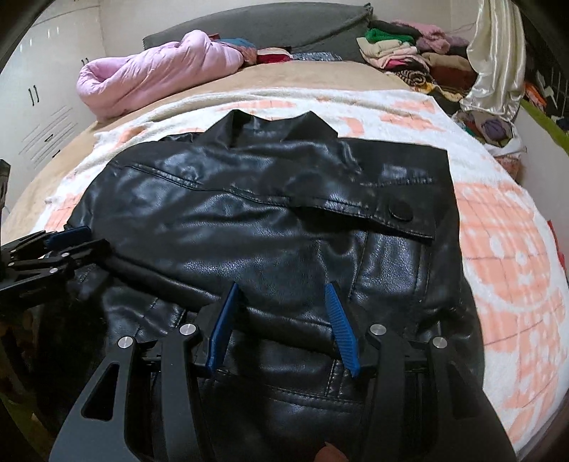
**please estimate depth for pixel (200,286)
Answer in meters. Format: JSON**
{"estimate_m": 0.128}

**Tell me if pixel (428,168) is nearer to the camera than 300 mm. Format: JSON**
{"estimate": true}

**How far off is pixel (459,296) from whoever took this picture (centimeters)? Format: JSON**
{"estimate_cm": 10.0}

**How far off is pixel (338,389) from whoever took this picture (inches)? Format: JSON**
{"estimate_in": 3.7}

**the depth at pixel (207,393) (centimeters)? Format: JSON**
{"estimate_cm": 9.6}

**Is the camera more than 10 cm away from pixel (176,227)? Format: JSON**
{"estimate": true}

